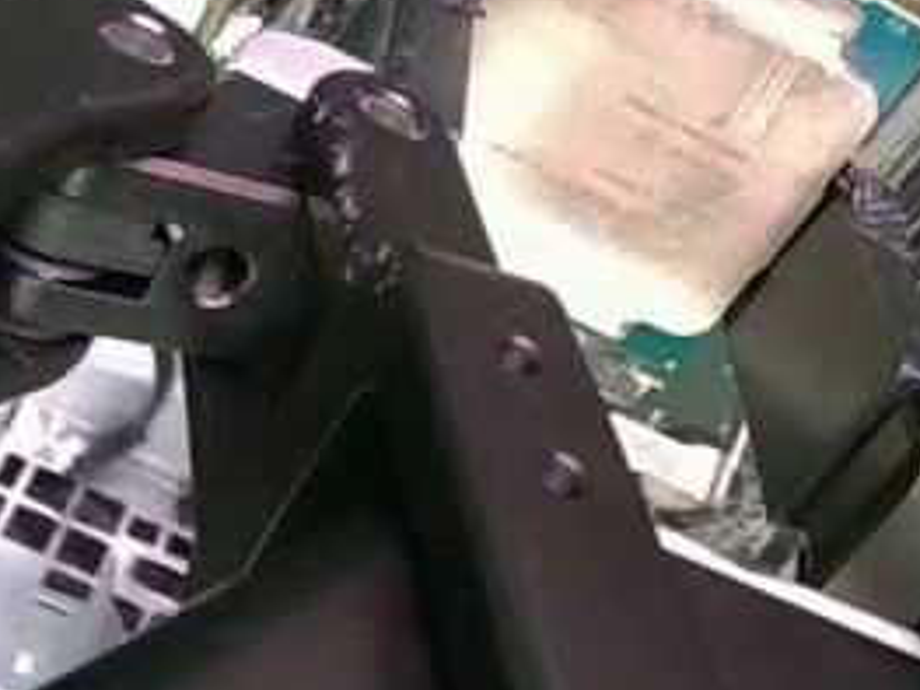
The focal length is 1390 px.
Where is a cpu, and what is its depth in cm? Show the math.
Location: (666, 134)
Edges: (476, 16), (812, 203)
Span in pixels = √((812 - 476)² + (203 - 16)²) = 385 px
Real span ≈ 4.1 cm
Distance = focal length · real span / span in pixels = 1390 · 4.1 / 385 = 14.8 cm
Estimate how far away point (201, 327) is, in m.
0.104
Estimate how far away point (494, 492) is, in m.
0.074
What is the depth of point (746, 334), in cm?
15.3
